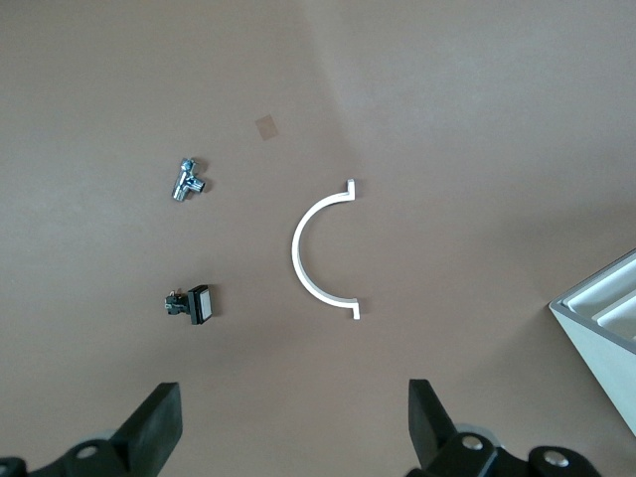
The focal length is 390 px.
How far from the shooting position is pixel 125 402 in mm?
603

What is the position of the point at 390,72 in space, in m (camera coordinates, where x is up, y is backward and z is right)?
(0.232, -0.521, 0.094)

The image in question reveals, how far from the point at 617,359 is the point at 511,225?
0.207m

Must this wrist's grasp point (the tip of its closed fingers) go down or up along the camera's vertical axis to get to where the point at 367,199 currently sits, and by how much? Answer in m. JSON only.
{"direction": "up", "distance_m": 0.124}

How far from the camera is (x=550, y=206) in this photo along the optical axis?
21.52 inches

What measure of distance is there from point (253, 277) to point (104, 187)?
0.250 meters

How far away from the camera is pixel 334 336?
58.2 centimetres

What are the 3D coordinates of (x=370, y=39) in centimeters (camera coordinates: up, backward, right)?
(27.4, -51.4, 6.6)

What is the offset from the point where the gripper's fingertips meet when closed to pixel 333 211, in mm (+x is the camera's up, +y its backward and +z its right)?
(107, -387, 28)

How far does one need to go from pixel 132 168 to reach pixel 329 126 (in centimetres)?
28.5

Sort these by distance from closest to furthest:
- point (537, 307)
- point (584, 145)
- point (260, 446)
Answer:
point (584, 145), point (537, 307), point (260, 446)

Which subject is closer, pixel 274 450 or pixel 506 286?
pixel 506 286

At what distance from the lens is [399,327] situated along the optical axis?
578mm

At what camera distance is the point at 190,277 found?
57.0 centimetres

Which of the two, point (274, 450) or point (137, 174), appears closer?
point (137, 174)

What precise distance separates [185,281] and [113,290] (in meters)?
0.111

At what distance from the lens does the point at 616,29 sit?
508 millimetres

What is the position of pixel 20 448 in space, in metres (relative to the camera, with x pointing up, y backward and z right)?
(-0.331, -0.617, -0.484)

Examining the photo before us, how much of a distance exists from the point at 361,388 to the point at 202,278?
0.295 meters

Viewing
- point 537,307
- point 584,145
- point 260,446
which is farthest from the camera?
point 260,446

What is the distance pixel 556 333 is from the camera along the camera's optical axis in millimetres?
577

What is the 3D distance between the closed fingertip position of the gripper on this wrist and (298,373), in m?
0.450

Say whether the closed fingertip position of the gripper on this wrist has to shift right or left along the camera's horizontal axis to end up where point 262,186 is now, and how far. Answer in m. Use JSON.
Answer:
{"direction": "left", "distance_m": 0.072}

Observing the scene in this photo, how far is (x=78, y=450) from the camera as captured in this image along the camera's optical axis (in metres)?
0.103

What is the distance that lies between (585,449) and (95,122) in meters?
0.890

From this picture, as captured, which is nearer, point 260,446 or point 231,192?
point 231,192

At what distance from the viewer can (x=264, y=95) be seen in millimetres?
528
